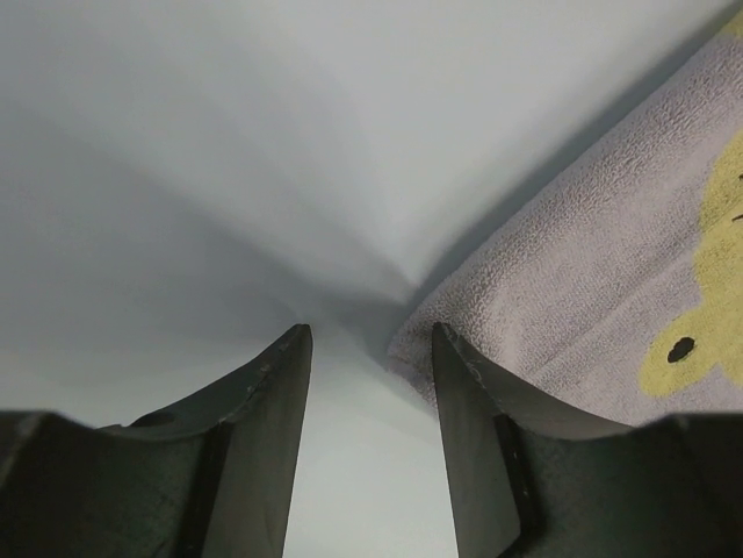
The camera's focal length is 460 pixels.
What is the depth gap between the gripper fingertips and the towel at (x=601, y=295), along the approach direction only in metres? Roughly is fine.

I'd say 0.03 m.

